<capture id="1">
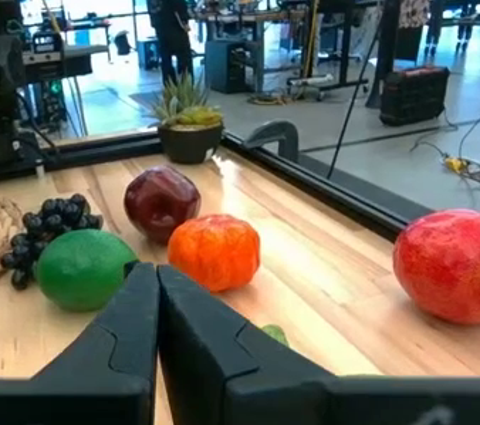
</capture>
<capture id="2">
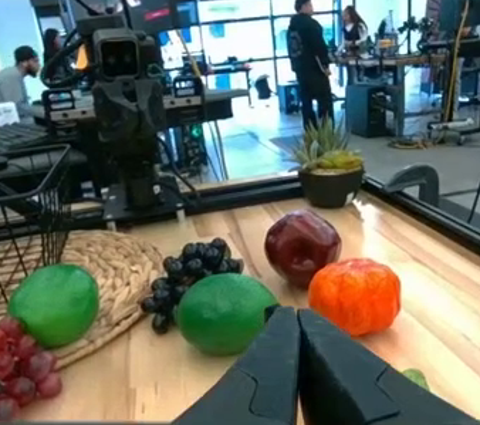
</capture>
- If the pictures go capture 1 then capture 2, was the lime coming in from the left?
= yes
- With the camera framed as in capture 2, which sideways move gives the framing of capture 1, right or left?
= right
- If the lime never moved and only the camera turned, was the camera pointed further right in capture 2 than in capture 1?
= no
